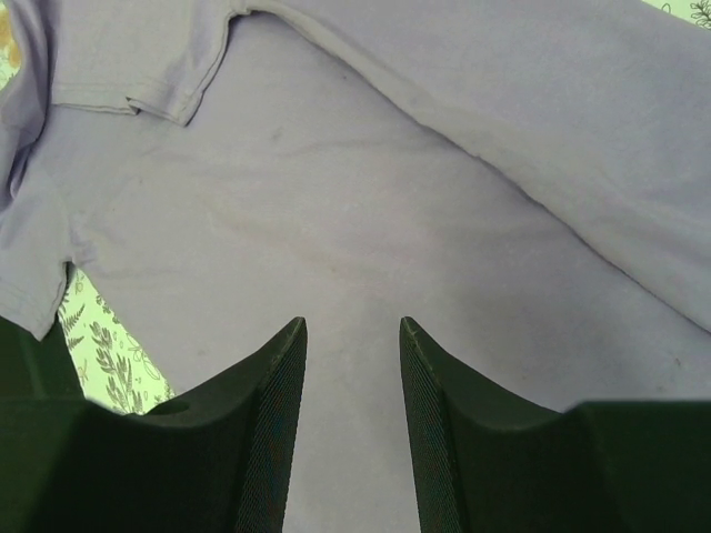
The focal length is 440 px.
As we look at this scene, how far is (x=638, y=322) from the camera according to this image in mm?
202

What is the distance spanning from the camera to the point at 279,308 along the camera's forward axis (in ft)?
0.932

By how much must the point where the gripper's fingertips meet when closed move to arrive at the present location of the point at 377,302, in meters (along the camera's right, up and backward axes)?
(0.014, 0.001, -0.107)

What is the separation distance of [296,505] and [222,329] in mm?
125

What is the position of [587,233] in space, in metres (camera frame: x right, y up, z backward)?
(0.113, 0.019, -0.213)

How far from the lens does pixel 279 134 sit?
0.290 meters

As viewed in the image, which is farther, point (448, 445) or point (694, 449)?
point (448, 445)

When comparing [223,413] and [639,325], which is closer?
[223,413]

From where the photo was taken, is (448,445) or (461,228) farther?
(461,228)

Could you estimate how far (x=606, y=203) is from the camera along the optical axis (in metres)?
0.210

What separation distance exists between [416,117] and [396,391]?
6.23 inches

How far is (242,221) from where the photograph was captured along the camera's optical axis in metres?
0.299

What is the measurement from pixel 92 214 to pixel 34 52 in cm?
16.7

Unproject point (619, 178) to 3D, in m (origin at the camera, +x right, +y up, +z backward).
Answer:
(0.127, 0.045, -0.208)

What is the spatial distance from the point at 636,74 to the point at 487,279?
0.120 m

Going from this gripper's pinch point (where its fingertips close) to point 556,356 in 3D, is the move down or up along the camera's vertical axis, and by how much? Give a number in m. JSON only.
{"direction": "down", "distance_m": 0.024}

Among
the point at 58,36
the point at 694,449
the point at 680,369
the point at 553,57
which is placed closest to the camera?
the point at 694,449

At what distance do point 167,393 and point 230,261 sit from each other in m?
0.115

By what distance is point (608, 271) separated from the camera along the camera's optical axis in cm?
20.9

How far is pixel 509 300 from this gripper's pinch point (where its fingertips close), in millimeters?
112

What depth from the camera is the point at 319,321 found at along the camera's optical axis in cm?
27.2

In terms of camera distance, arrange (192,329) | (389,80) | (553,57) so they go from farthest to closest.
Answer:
(192,329) → (389,80) → (553,57)

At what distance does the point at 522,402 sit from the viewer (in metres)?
0.079

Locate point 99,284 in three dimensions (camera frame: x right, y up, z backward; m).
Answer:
(-0.212, -0.011, -0.358)

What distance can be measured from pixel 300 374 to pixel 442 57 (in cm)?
20.3

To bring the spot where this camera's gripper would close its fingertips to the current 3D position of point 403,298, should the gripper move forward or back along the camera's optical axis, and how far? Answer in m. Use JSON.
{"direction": "forward", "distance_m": 0.101}

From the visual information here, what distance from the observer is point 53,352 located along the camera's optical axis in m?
0.384
